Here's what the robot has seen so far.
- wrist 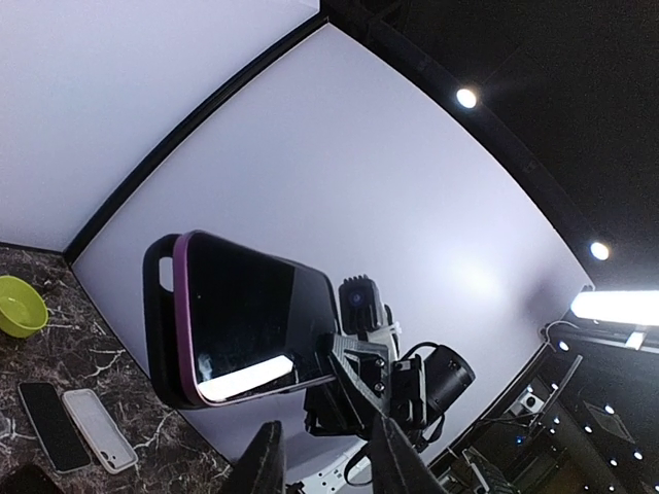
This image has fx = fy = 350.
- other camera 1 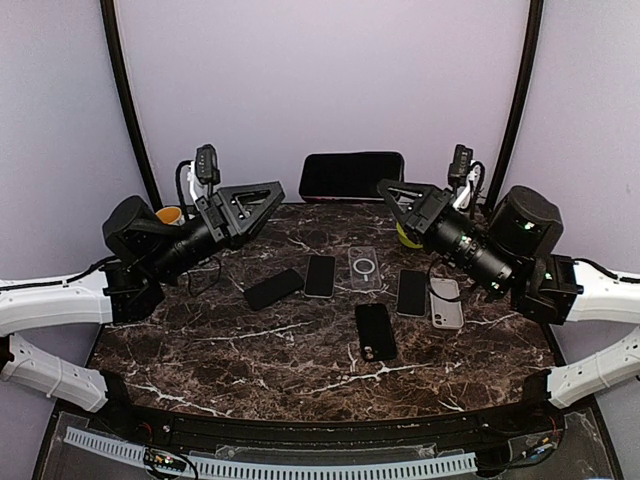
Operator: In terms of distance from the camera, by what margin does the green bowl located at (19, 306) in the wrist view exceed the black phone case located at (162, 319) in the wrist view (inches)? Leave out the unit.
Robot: 12.7
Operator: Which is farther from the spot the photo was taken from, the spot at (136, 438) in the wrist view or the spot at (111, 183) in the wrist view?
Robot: spot at (111, 183) in the wrist view
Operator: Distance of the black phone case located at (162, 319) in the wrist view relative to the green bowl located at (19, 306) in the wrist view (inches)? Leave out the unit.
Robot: 22.3
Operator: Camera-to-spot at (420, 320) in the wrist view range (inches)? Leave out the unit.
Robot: 29.3
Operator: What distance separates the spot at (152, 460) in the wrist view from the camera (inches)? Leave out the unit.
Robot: 19.1
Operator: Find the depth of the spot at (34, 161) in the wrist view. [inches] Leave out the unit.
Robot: 19.9
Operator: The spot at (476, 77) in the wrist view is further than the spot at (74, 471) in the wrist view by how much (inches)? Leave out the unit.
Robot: 78.8
